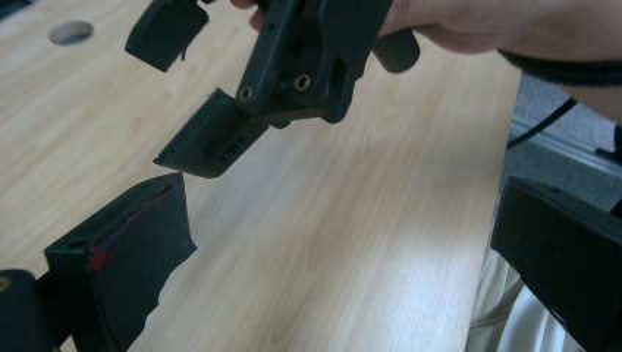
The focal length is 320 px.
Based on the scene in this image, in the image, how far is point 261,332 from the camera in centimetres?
22.7

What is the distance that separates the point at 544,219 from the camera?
0.248 feet

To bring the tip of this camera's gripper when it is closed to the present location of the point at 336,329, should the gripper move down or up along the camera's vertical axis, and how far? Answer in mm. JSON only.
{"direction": "down", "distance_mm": 104}

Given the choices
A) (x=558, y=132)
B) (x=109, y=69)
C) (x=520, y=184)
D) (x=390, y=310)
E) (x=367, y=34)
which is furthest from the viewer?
(x=558, y=132)

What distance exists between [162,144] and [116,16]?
0.231 m

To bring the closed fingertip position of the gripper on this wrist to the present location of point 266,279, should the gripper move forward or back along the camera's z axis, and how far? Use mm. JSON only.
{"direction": "forward", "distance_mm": 134}

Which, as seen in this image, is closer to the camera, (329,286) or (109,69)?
(329,286)

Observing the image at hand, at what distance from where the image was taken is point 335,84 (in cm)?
11.0

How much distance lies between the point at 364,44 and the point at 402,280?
198mm

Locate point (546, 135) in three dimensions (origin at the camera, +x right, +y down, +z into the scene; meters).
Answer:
(0.895, -0.155, 1.201)

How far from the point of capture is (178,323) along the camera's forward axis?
0.228 metres

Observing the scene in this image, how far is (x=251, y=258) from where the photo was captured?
0.838 ft

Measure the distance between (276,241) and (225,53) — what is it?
248mm

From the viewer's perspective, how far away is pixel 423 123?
34.4cm

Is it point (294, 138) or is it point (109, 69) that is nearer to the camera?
point (294, 138)

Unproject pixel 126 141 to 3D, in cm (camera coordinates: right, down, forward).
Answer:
(-18.0, -3.4, 30.9)

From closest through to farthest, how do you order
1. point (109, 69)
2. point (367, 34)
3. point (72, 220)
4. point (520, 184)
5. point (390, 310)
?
1. point (520, 184)
2. point (367, 34)
3. point (390, 310)
4. point (72, 220)
5. point (109, 69)

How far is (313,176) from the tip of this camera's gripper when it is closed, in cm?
18.6

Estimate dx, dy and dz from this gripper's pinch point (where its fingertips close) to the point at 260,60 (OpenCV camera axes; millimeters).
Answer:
(-27, -46, -7)

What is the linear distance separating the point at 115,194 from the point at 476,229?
0.319m

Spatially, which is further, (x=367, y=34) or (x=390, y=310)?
(x=390, y=310)

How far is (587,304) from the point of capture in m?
0.067

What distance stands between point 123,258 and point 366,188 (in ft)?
0.815

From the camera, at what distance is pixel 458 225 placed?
281 mm

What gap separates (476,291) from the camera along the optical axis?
25.1 centimetres

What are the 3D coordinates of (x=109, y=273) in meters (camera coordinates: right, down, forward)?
(-0.039, 0.019, 0.061)
